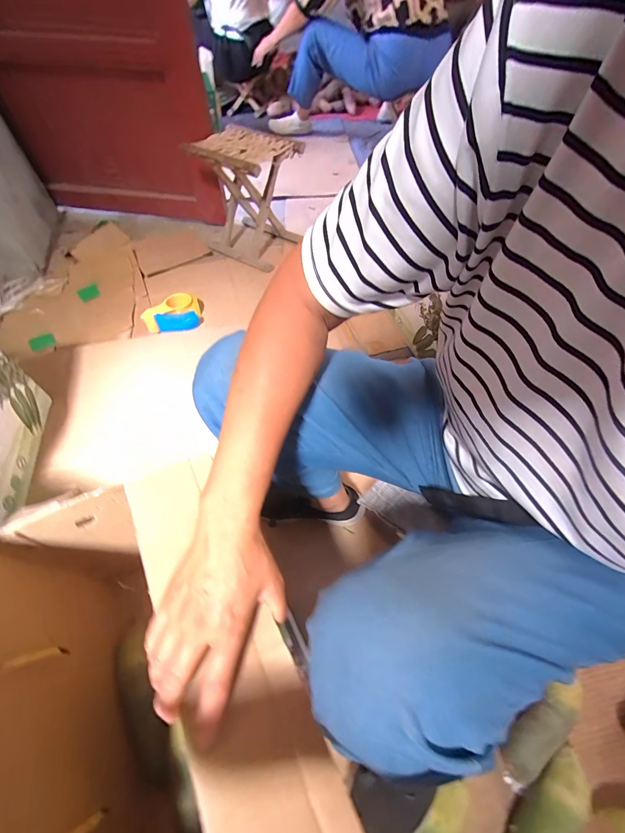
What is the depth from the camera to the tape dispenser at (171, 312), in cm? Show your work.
Opposite edges: (140, 318), (202, 308)
True span across the line of sight ≈ 19.0 cm
Span in pixels = √((202 - 140)² + (318 - 308)²) = 63 px
Focal length ≈ 330 px
Depth = focal length × true span / span in pixels = 330 × 19.0 / 63 = 99.5 cm
